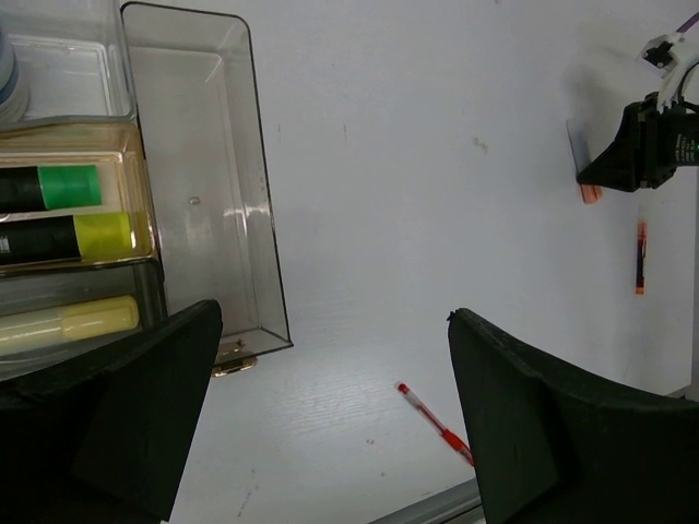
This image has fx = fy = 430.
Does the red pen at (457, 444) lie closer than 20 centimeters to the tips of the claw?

no

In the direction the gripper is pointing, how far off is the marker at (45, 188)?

121 millimeters

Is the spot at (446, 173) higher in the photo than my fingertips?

yes

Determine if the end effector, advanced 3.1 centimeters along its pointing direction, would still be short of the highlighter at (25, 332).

yes

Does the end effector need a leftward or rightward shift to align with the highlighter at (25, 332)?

left

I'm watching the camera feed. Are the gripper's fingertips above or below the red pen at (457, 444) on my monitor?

above

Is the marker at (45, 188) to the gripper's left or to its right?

left

